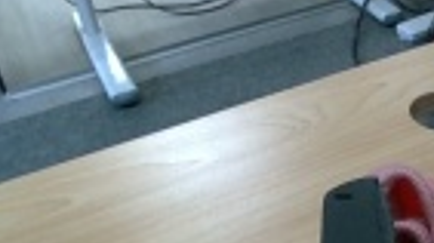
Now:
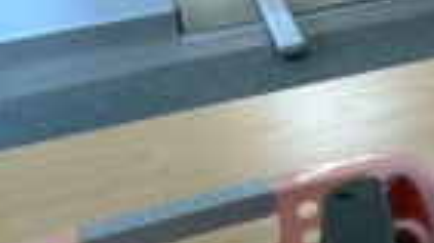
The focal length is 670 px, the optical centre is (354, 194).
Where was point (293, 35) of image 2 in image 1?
[124, 82]
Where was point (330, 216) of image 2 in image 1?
on the gripper
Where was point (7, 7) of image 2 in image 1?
out of view
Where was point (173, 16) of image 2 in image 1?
out of view
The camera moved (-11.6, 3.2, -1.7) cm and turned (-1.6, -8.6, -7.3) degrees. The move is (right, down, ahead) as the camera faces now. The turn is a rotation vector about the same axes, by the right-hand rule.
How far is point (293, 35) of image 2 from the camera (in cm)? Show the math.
In image 1: (124, 82)
Lens distortion: small
Without the rotation = (124, 82) rotated by (1.6, 8.6, 7.3) degrees = (247, 46)
Shift in x = 247 - 293 = -46 px
Pixels from centre = 247 - 354 = -107 px
Depth = (focal length · move right - pixels from centre · move ahead) / shift = (670 · (-11.6) - (-107) · (-1.7)) / (-46) = (-7772 - 181.9) / (-46) = -7953.9 / (-46) = 172.9 cm
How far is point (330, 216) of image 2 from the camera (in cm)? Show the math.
In image 1: it moves with the camera, so can't triangulate
Depth ≈ 9.7 cm
